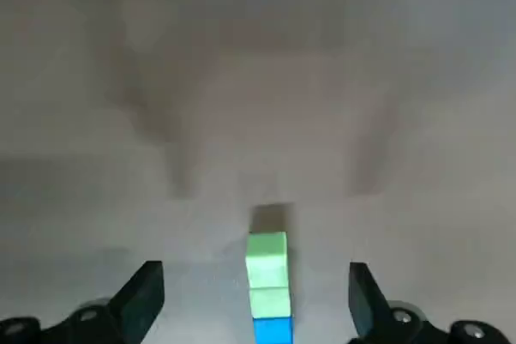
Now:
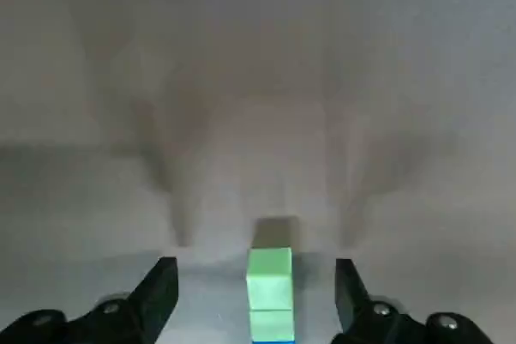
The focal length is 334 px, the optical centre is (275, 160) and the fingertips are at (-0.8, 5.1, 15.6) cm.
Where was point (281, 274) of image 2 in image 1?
[277, 256]
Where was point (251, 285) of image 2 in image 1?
[250, 266]
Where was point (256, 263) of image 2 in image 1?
[254, 246]
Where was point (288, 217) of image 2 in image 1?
[284, 204]
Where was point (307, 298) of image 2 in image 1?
[303, 274]
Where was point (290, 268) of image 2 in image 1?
[285, 250]
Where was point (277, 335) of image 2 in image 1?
[275, 311]
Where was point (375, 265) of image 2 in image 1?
[377, 251]
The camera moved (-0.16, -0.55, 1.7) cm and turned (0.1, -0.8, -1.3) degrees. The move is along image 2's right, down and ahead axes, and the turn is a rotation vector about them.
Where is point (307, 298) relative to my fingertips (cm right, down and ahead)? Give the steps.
In image 1: (303, 274)
Lens distortion: small
With the camera's turn undone = (303, 274) rotated by (-0.1, 0.8, 1.3) degrees = (305, 275)
Parallax in y = 275 - 298 = -23 px
Pixels from centre = 275 - 160 = 115 px
Depth = (focal length * move down - pixels from centre * move ahead) / parallax = (334 * (-0.55) - 115 * 1.7) / (-23) = (-183.7 - 195.5) / (-23) = -379.2 / (-23) = 16.5 cm
Right of the camera = (x - centre x) * depth / focal length = (307 - 275) * 16.5 / 334 = 1.6 cm
Down from the camera = (y - centre y) * depth / focal length = (298 - 160) * 16.5 / 334 = 6.8 cm
From the fingertips = (right, down, depth) - fingertips = (1.6, 6.8, 16.5) - (-0.8, 5.1, 15.6) = (2.4, 1.7, 0.9) cm
Would closing now pinch that exact spot? no
